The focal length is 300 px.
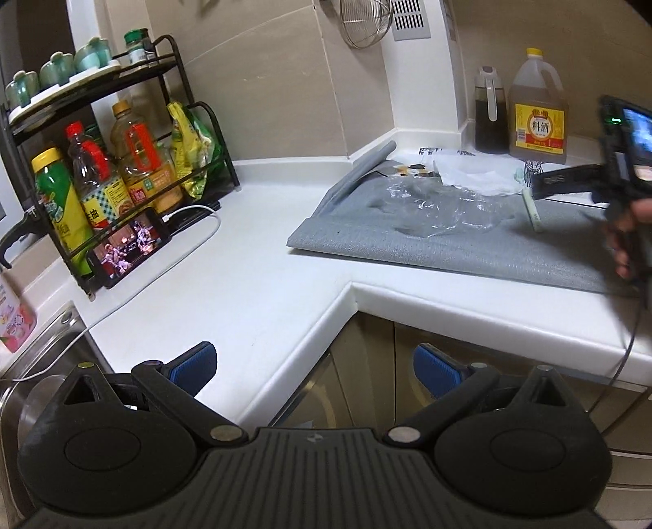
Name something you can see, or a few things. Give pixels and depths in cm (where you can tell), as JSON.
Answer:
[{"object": "sink", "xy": [42, 363]}, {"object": "pale green toothbrush", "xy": [533, 210], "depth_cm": 34.2}, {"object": "grey mat", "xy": [427, 245], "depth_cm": 31.1}, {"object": "crumpled clear plastic film", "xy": [439, 206]}, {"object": "phone", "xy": [130, 248], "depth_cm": 47.5}]

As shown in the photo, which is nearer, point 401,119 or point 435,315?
point 435,315

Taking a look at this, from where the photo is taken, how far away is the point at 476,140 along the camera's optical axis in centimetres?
58.8

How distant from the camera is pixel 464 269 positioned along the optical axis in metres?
0.29

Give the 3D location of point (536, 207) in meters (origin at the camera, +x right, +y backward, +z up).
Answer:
(0.318, -0.351, 0.094)

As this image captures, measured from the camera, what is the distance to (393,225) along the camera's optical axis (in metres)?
0.36

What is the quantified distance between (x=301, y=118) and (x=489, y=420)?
0.54m

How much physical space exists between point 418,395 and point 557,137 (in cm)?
58.7

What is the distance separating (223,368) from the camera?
0.27 meters

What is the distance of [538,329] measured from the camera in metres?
0.22

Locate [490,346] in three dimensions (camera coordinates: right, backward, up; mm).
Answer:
(171, -258, -74)

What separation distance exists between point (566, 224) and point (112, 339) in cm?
63.9

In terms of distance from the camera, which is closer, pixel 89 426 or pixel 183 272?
pixel 89 426

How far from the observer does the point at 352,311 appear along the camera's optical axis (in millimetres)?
336

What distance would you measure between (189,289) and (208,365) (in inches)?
11.34

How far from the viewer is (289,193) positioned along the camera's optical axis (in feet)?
1.88

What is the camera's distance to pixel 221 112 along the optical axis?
574 millimetres

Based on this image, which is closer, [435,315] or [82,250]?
[435,315]
